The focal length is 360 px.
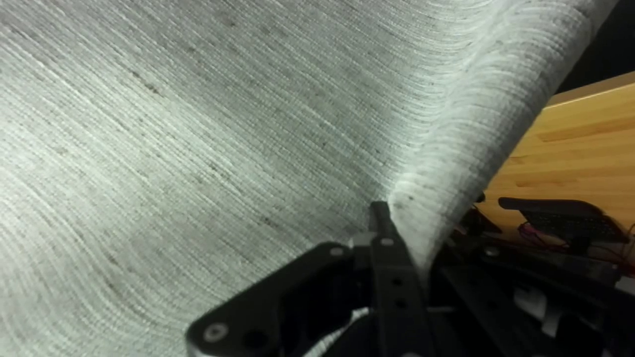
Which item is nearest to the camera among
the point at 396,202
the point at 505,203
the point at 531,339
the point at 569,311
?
the point at 531,339

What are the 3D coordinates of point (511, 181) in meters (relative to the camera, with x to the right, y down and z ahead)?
(0.771, 0.008, 1.452)

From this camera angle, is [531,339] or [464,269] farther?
[464,269]

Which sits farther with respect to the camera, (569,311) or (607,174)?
(607,174)

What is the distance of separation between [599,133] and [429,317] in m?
1.273

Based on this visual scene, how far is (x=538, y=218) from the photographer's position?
1.483 meters

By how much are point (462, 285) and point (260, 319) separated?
0.175ft

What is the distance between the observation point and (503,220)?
1.661 meters

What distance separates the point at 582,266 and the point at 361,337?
4.726 feet

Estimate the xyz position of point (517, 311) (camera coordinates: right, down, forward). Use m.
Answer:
(0.047, 0.031, 0.086)

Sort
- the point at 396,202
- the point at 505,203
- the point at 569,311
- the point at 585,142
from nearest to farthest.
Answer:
the point at 569,311 → the point at 396,202 → the point at 585,142 → the point at 505,203

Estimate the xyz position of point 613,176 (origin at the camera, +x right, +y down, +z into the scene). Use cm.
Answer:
(93.1, -1.0, 114.7)

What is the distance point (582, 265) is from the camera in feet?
3.982

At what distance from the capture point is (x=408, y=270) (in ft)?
0.340

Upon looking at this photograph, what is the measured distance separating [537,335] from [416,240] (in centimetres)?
5.5

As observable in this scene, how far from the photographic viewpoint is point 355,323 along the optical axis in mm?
94

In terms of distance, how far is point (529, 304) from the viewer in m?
0.109

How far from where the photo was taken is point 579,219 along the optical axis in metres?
1.343

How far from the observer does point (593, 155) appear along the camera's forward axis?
113.7 cm

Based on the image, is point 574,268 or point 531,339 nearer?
point 531,339

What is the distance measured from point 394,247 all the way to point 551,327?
1.94 inches

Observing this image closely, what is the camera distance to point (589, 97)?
1.000 meters

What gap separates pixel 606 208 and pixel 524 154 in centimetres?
32.2
